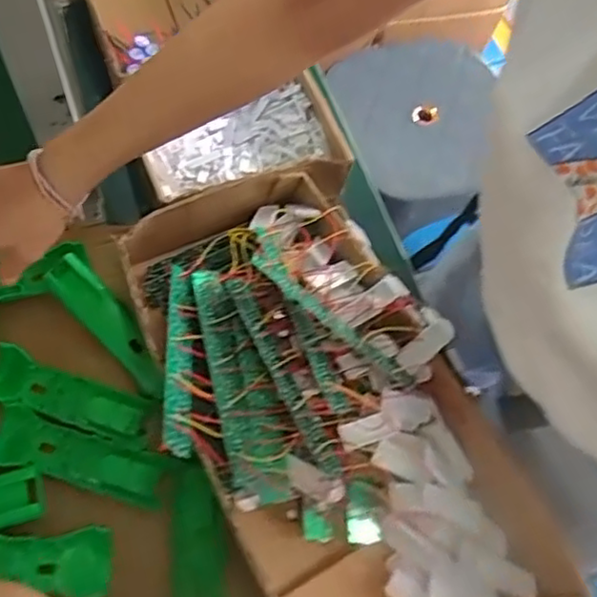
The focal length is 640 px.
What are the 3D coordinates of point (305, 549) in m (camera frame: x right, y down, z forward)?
(0.002, 0.200, 0.567)

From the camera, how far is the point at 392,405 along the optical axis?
580mm

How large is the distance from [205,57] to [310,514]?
37.3 centimetres

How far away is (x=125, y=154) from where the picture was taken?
44.9 cm

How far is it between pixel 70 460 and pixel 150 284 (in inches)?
6.61

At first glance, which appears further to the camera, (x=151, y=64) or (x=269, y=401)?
(x=269, y=401)

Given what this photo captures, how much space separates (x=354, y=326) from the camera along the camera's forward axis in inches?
22.98

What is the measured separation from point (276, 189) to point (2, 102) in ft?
1.407

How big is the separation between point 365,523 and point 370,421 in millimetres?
79

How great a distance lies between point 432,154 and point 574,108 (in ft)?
2.916

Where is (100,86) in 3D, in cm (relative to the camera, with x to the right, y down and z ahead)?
(-25.0, -26.8, 75.2)

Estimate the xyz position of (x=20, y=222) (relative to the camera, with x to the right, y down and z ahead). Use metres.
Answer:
(-0.207, -0.055, 0.449)

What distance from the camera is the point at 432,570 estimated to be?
1.872 ft

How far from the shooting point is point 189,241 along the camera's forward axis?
0.638 m

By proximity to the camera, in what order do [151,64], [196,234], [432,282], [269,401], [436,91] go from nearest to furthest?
[151,64], [269,401], [196,234], [432,282], [436,91]

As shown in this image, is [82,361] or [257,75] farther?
[82,361]

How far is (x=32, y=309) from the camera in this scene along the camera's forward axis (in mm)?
600

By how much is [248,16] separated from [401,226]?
763 millimetres

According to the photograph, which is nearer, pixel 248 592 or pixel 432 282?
pixel 248 592

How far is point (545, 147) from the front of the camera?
1.042 ft

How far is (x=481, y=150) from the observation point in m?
1.154

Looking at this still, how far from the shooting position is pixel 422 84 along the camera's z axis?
1129 millimetres

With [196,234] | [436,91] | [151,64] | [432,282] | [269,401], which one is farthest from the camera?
[436,91]
